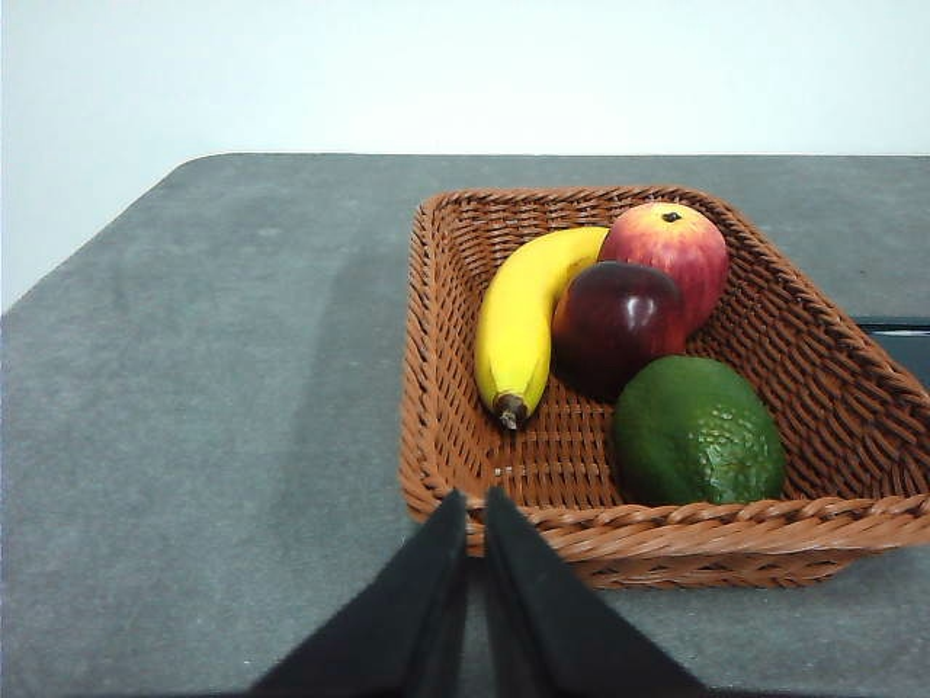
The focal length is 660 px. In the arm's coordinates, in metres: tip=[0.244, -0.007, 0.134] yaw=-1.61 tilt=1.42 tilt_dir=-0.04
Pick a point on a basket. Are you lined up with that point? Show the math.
Basket: pixel (438, 364)
Spot straight below the gripper: below the image
Offset right in the image ≈ -0.017 m
Offset up in the image ≈ 0.132 m
Image right, in the arm's axes = (cos(yaw), sin(yaw)) = (cos(-1.61), sin(-1.61)) = (-0.039, -0.999)
Image up, in the arm's axes = (-sin(yaw), cos(yaw)) = (0.999, -0.039)
Move = offset right × image right + offset up × image up = -0.017 × (-0.039, -0.999) + 0.132 × (0.999, -0.039) = (0.133, 0.012) m
Goal = tip + move = (0.244, -0.007) + (0.133, 0.012) = (0.377, 0.005) m
Distance to move = √(0.133² + 0.012²) = 0.134 m
Lined up (within 0.02 m)? 0.134 ≥ 0.02, so no
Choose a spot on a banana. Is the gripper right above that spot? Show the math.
Banana: pixel (519, 319)
Spot straight below the gripper: below the image
Offset right in the image ≈ 0.019 m
Offset up in the image ≈ 0.192 m
Image right, in the arm's axes = (cos(yaw), sin(yaw)) = (cos(-1.61), sin(-1.61)) = (-0.039, -0.999)
Image up, in the arm's axes = (-sin(yaw), cos(yaw)) = (0.999, -0.039)
Move = offset right × image right + offset up × image up = 0.019 × (-0.039, -0.999) + 0.192 × (0.999, -0.039) = (0.191, -0.026) m
Goal = tip + move = (0.244, -0.007) + (0.191, -0.026) = (0.435, -0.033) m
Distance to move = √(0.191² + (-0.026)²) = 0.193 m
Lined up (within 0.02 m)? 0.193 ≥ 0.02, so no
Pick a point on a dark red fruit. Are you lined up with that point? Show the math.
Dark red fruit: pixel (616, 325)
Spot straight below the gripper: below the image
Offset right in the image ≈ 0.062 m
Offset up in the image ≈ 0.175 m
Image right, in the arm's axes = (cos(yaw), sin(yaw)) = (cos(-1.61), sin(-1.61)) = (-0.039, -0.999)
Image up, in the arm's axes = (-sin(yaw), cos(yaw)) = (0.999, -0.039)
Move = offset right × image right + offset up × image up = 0.062 × (-0.039, -0.999) + 0.175 × (0.999, -0.039) = (0.172, -0.069) m
Goal = tip + move = (0.244, -0.007) + (0.172, -0.069) = (0.416, -0.076) m
Distance to move = √(0.172² + (-0.069)²) = 0.185 m
Lined up (within 0.02 m)? 0.185 ≥ 0.02, so no
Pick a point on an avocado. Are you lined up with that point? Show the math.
Avocado: pixel (696, 431)
Spot straight below the gripper: below the image
Offset right in the image ≈ 0.076 m
Offset up in the image ≈ 0.096 m
Image right, in the arm's axes = (cos(yaw), sin(yaw)) = (cos(-1.61), sin(-1.61)) = (-0.039, -0.999)
Image up, in the arm's axes = (-sin(yaw), cos(yaw)) = (0.999, -0.039)
Move = offset right × image right + offset up × image up = 0.076 × (-0.039, -0.999) + 0.096 × (0.999, -0.039) = (0.093, -0.080) m
Goal = tip + move = (0.244, -0.007) + (0.093, -0.080) = (0.337, -0.087) m
Distance to move = √(0.093² + (-0.080)²) = 0.123 m
Lined up (within 0.02 m)? 0.123 ≥ 0.02, so no
